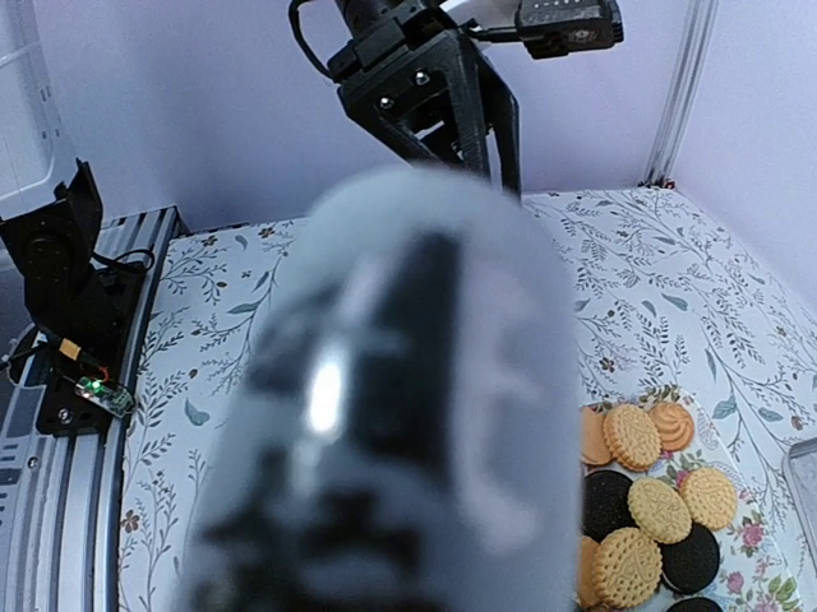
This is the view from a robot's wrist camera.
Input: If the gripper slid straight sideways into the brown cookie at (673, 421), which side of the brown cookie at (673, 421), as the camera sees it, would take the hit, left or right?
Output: Left.
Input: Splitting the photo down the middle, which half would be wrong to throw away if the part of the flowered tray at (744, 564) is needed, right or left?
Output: Right.
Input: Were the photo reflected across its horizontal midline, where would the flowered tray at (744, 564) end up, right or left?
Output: Right.
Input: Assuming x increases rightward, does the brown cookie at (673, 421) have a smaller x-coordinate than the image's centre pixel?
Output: No.
